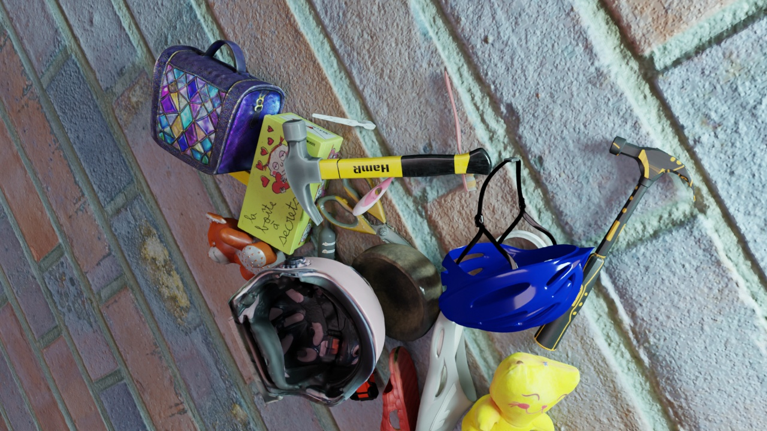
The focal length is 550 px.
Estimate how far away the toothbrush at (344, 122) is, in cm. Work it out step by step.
Edge pixels: (311, 114), (376, 126)
Physical size across the view ~ 9.8 cm
Size in pixels = sqrt((376 - 311)**2 + (126 - 114)**2) = 66 px
Distance from the camera = focal length * physical size / size in pixels = 550 * 9.8 / 66 = 81.7 cm
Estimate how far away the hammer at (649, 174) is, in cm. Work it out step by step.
Edge pixels: (634, 144), (552, 349)
Physical size across the view ~ 30.3 cm
Size in pixels = sqrt((634 - 552)**2 + (349 - 144)**2) = 221 px
Distance from the camera = focal length * physical size / size in pixels = 550 * 30.3 / 221 = 75.4 cm
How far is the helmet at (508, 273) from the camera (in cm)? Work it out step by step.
Edge pixels: (520, 160), (441, 313)
Physical size across the view ~ 23.3 cm
Size in pixels = sqrt((520 - 441)**2 + (313 - 160)**2) = 172 px
Distance from the camera = focal length * physical size / size in pixels = 550 * 23.3 / 172 = 74.5 cm
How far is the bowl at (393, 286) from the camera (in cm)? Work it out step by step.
Edge pixels: (375, 245), (421, 337)
Physical size across the view ~ 16.5 cm
Size in pixels = sqrt((421 - 375)**2 + (337 - 245)**2) = 103 px
Distance from the camera = focal length * physical size / size in pixels = 550 * 16.5 / 103 = 88.1 cm
